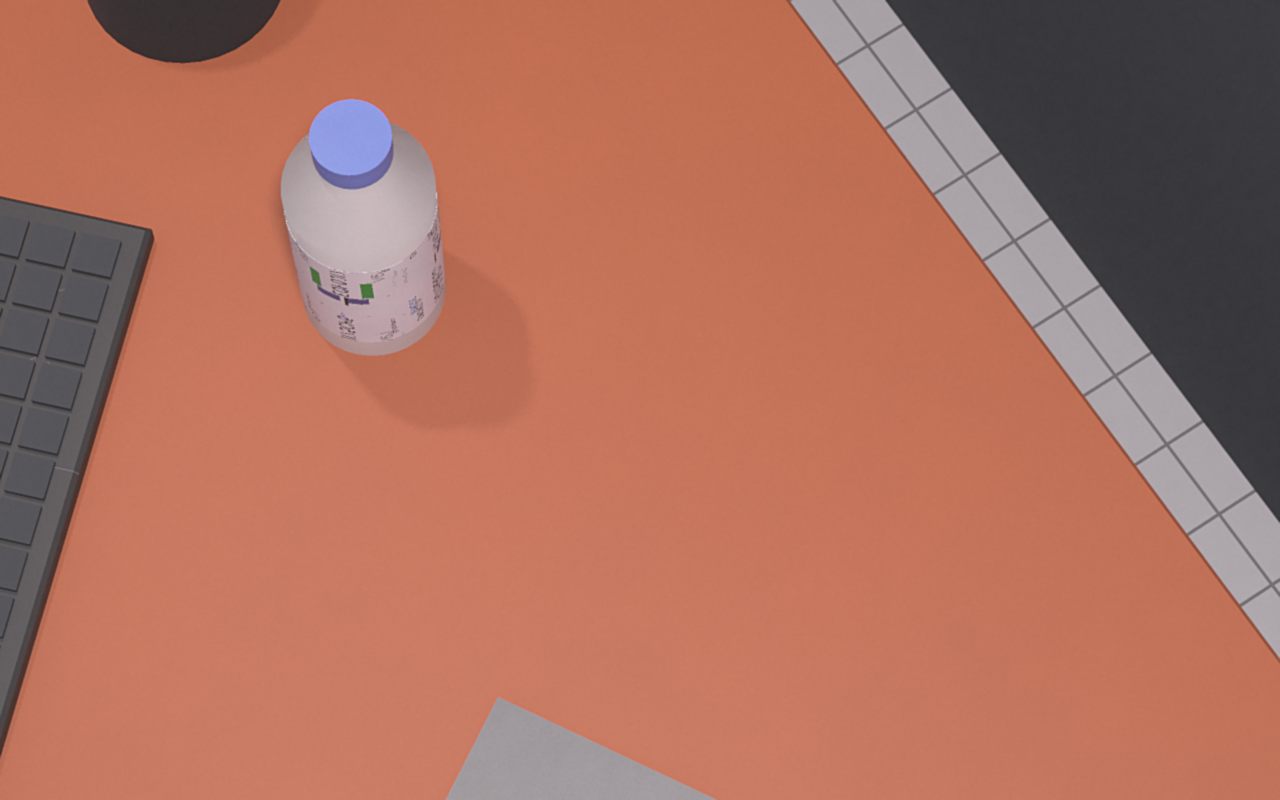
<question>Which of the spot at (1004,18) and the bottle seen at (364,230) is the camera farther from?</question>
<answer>The spot at (1004,18)</answer>
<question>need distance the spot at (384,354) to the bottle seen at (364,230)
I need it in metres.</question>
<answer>About 0.11 meters</answer>
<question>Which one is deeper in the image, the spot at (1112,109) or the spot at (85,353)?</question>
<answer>The spot at (1112,109)</answer>
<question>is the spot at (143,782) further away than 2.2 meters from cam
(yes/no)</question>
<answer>No</answer>
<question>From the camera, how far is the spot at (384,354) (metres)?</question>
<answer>About 1.41 meters</answer>
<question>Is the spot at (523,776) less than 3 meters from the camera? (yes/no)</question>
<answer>Yes</answer>
